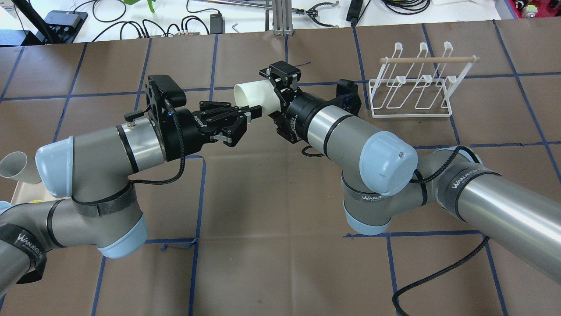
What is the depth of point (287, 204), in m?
0.823
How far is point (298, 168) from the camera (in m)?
0.865
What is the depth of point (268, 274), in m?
0.751
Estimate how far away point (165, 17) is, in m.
1.252
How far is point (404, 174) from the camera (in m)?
0.400
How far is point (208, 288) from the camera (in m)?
0.745
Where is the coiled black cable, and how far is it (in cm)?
(403, 7), 120.6 cm
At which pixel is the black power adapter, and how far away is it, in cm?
(216, 21), 121.6 cm
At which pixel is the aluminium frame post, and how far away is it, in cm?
(282, 23), 102.7 cm
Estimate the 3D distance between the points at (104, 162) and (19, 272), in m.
0.183
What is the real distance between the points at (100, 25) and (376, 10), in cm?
112.7
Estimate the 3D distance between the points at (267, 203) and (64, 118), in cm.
72.5
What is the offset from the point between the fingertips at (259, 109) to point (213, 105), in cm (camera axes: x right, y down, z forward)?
-8.0, -0.5, -1.5
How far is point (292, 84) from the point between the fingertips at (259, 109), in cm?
8.2
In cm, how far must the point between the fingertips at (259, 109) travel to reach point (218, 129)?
10.2
